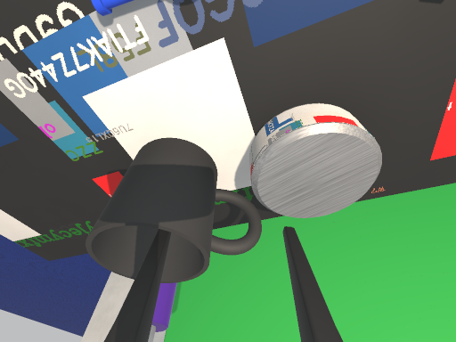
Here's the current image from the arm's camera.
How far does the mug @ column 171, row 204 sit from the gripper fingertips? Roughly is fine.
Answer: 4 centimetres
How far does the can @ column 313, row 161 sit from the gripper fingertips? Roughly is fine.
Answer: 7 centimetres
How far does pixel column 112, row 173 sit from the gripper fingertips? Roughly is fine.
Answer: 12 centimetres
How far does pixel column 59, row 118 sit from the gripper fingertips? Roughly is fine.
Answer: 15 centimetres
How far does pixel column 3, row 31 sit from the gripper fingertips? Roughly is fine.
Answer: 17 centimetres
